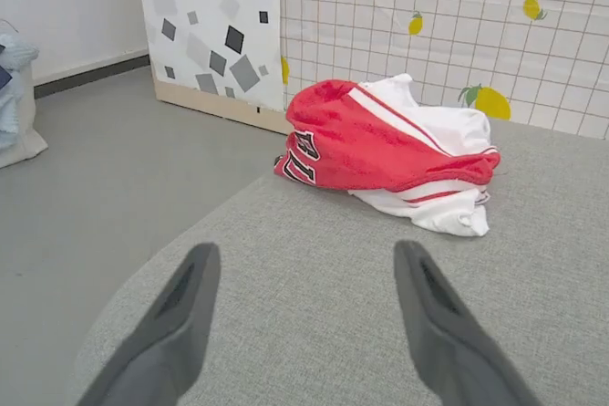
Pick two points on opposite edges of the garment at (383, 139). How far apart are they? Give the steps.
True size ~ 19.1 cm
Edges: (289, 104), (491, 179)
Size in the image = sqrt((491 - 289)**2 + (179 - 104)**2) = 215 px
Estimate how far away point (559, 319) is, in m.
0.260
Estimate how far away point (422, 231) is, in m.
0.335
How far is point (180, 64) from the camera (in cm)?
144.6
